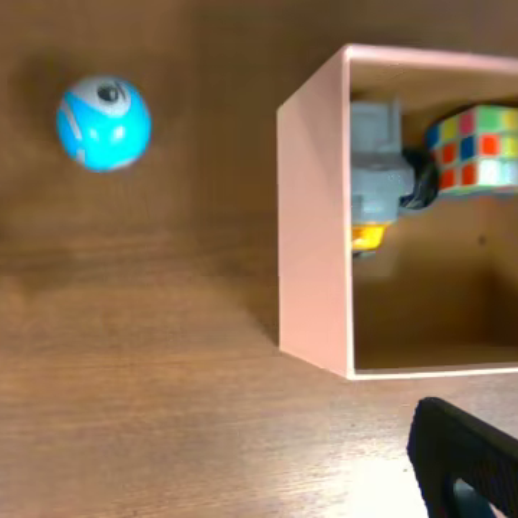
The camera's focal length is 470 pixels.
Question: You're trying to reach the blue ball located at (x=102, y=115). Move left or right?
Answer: Left.

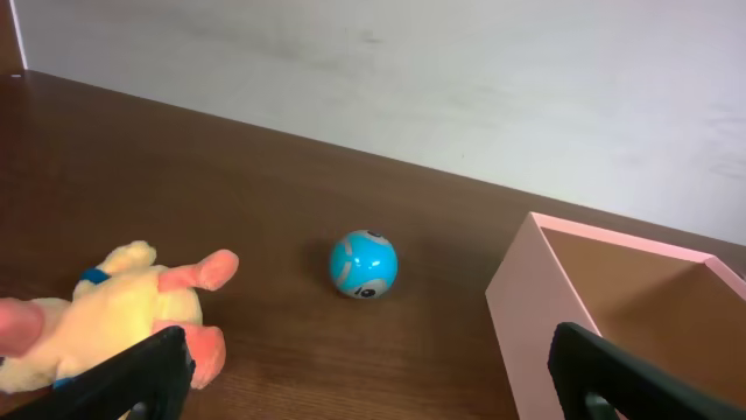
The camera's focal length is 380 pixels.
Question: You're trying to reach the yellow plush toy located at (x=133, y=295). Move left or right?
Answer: Left.

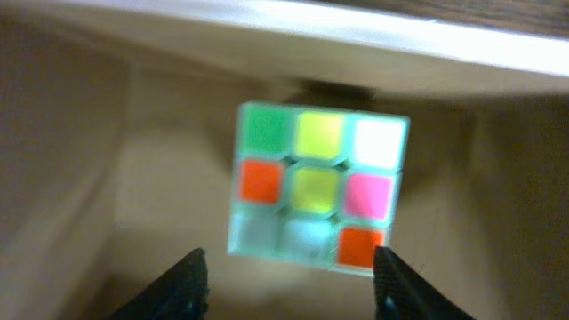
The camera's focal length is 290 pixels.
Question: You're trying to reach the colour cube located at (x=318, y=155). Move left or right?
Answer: Right.

